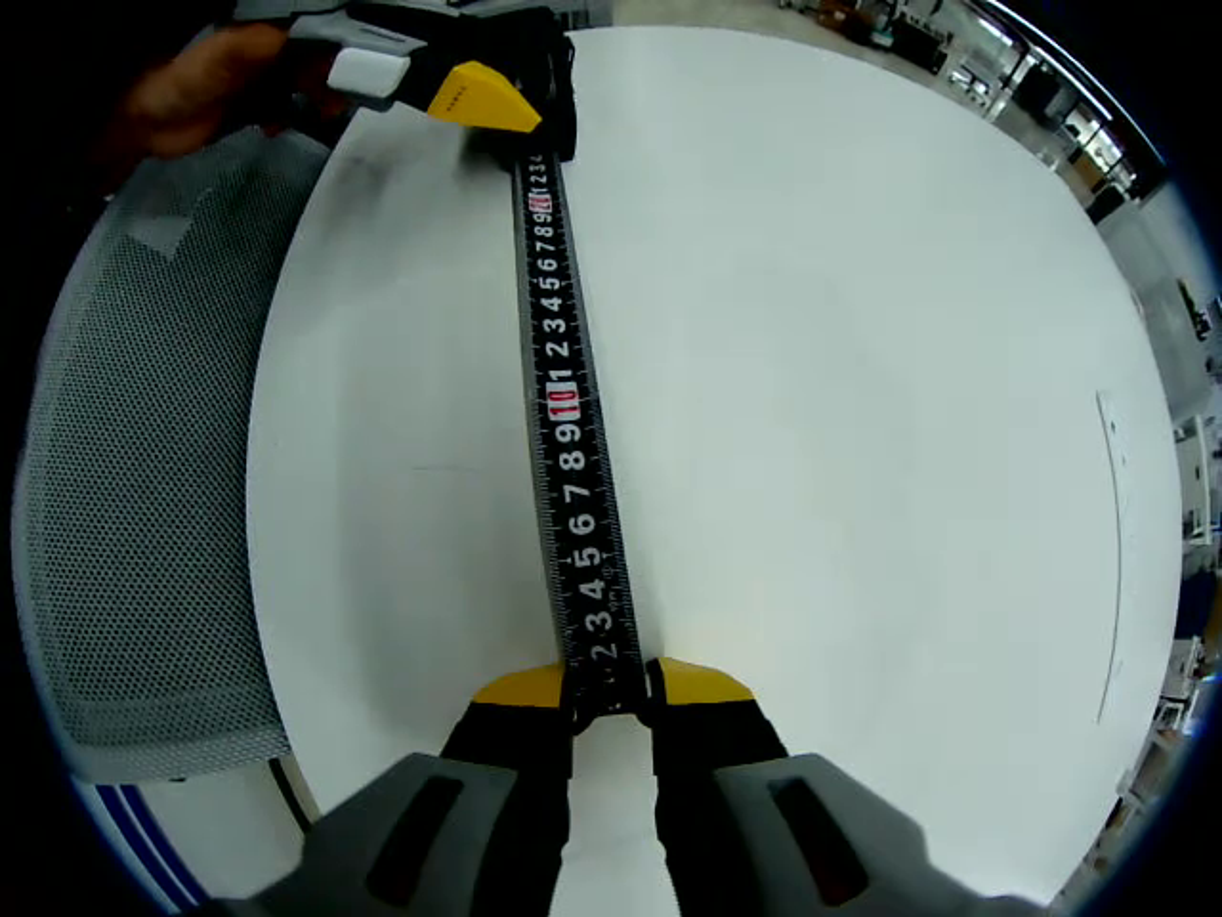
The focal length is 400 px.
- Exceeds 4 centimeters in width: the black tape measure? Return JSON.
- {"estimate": false}
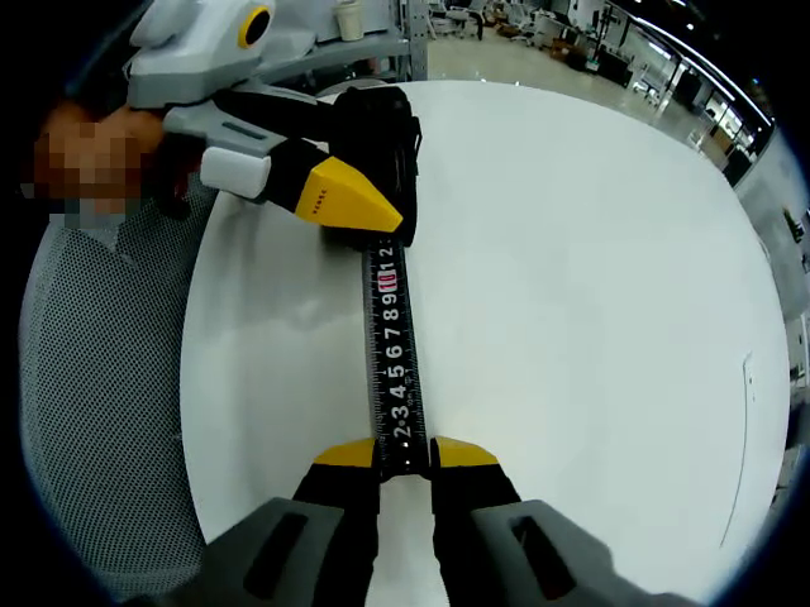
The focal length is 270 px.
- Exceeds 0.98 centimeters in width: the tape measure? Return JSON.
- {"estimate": true}
